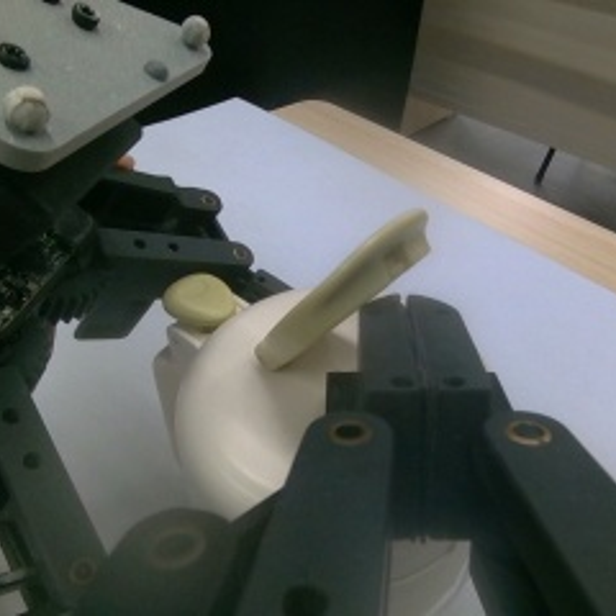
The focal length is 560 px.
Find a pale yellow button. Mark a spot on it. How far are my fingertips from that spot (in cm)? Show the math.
Where the fingertips would meet: pixel (397, 339), depth ~ 11.2 cm
Pale yellow button: pixel (196, 301), depth ~ 15.5 cm
Ahead = object depth - fingertip depth = 15.5 - 11.2 = 4.3 cm
Right of the fingertips ~ -5.2 cm
Down from the fingertips ~ -0.8 cm
Distance = sqrt(ahead**2 + right**2 + down**2) = sqrt(4.3**2 + (-5.2)**2 + (-0.8)**2) = 6.8 cm
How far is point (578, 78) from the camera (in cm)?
133.5
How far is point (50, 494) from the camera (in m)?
0.089
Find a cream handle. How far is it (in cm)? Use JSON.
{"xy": [296, 327], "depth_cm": 12.3}
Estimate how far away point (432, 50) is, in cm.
155.2
